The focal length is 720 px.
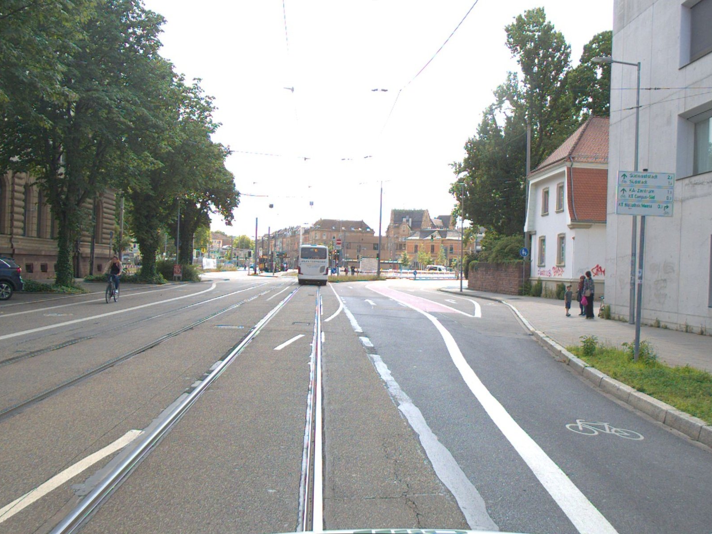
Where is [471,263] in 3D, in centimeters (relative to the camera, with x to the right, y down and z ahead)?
(1063, -31, 6584)

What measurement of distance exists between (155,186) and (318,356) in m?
37.8

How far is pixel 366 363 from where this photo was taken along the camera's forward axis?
1168 centimetres

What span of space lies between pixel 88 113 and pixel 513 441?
1141 inches

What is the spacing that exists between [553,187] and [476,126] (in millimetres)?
21069

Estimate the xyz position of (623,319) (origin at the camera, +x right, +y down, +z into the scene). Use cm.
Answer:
(951, 177, 2536)

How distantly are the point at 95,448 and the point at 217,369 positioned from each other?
181 inches

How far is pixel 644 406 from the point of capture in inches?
370

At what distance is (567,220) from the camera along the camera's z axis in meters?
42.0

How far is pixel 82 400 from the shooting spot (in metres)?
7.88

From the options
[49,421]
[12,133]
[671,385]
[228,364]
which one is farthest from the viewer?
[12,133]

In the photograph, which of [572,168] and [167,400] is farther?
[572,168]

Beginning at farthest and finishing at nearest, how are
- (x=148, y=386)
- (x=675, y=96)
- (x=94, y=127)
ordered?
1. (x=94, y=127)
2. (x=675, y=96)
3. (x=148, y=386)

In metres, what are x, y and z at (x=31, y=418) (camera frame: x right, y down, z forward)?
(-3.13, 1.40, 7.02)

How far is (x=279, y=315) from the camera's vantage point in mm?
21512

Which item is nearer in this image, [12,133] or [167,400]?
[167,400]

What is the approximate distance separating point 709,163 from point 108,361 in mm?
18176

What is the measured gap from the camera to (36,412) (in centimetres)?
736

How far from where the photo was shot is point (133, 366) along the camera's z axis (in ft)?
34.1

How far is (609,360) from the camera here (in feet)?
44.3

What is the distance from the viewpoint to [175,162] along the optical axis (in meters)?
45.7

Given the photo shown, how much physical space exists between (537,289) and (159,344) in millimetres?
37820
